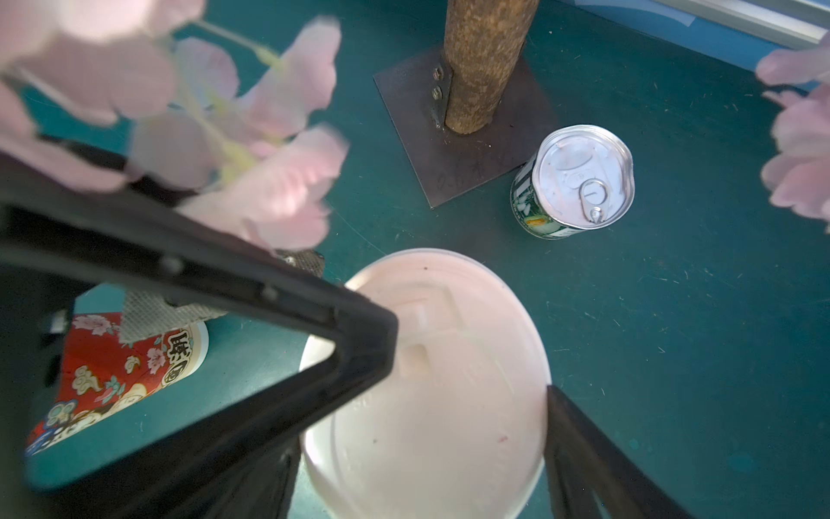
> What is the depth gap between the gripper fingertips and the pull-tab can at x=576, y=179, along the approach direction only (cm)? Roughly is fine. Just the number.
15
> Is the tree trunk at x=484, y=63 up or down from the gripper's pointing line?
up
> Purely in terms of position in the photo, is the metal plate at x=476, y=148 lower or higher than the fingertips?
Higher
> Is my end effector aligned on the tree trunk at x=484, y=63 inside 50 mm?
No
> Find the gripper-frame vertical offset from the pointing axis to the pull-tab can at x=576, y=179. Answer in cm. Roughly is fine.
4 up
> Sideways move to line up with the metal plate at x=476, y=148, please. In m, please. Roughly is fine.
0.06 right
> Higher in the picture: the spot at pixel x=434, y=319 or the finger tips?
The spot at pixel x=434, y=319
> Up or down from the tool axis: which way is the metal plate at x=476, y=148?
up
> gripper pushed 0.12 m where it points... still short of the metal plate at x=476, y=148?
Yes
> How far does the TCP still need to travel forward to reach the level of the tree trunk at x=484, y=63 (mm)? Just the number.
161
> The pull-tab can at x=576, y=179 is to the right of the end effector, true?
Yes
